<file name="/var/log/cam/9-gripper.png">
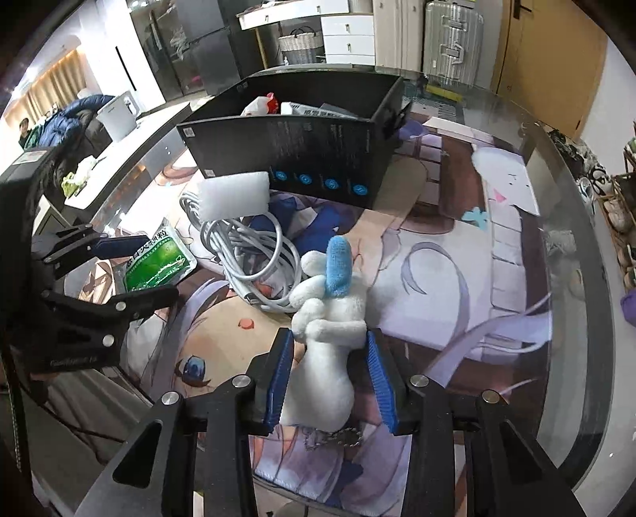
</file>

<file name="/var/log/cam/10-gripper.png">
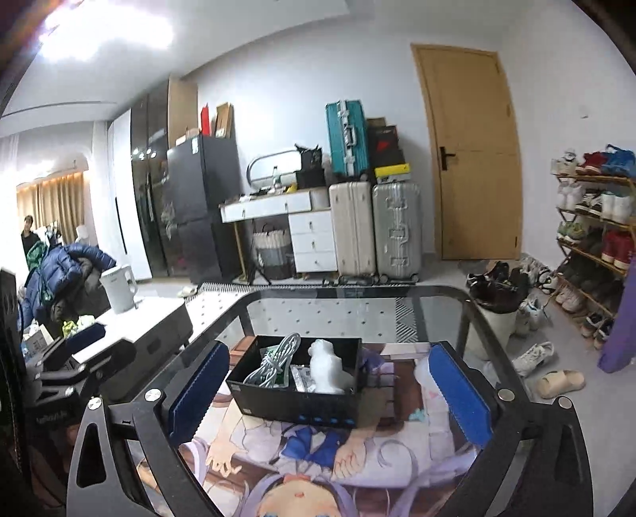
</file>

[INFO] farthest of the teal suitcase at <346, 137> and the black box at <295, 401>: the teal suitcase
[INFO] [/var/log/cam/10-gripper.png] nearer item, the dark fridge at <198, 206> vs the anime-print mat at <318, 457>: the anime-print mat
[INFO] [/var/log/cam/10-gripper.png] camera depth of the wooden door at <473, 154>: 1.674 metres
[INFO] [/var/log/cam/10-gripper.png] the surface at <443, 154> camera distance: 1.752 metres
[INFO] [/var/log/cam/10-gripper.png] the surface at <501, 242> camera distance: 1.880 metres
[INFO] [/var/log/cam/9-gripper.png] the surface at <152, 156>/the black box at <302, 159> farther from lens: the surface at <152, 156>
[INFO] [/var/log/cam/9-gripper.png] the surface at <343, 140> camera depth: 0.129 metres
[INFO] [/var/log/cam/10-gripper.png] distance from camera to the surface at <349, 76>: 1.658 metres
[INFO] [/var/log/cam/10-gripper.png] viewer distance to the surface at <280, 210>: 1.791 metres
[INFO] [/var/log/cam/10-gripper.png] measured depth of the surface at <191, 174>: 1.780 metres
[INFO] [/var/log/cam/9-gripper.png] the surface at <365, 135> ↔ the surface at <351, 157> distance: 0.020 metres
